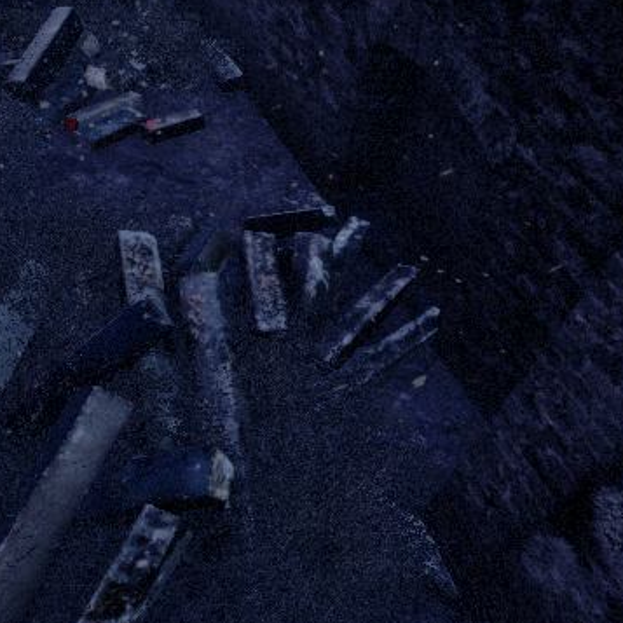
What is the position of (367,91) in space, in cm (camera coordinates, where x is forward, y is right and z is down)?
(383, 41, -151)

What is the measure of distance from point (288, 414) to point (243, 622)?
3.48ft

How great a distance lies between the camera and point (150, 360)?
2606 mm

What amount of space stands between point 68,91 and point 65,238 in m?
2.19

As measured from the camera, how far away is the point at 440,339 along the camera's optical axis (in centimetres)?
362

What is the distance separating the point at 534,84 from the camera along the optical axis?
2482 mm

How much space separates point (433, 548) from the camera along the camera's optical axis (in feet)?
8.21

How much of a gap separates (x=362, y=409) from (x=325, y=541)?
30.3 inches

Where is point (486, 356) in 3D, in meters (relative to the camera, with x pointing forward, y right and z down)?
(3.24, 1.07, 0.28)

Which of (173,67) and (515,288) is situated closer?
(515,288)

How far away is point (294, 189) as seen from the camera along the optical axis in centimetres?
467

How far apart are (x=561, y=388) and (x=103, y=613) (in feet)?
5.53

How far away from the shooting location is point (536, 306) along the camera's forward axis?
109 inches

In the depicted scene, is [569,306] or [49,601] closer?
[49,601]

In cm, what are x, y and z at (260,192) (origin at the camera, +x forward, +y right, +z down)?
(456, -36, -94)

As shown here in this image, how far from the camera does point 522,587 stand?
2.08 metres

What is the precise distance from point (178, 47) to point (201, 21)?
26.4 inches

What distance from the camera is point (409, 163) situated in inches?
163

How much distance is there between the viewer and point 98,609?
1.98m

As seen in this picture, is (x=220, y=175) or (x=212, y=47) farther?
(x=212, y=47)

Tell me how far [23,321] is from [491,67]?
2583 millimetres

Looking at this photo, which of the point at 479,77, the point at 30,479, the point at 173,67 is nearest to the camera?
the point at 30,479

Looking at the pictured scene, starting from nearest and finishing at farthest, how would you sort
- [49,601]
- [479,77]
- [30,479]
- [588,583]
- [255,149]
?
1. [588,583]
2. [49,601]
3. [30,479]
4. [479,77]
5. [255,149]
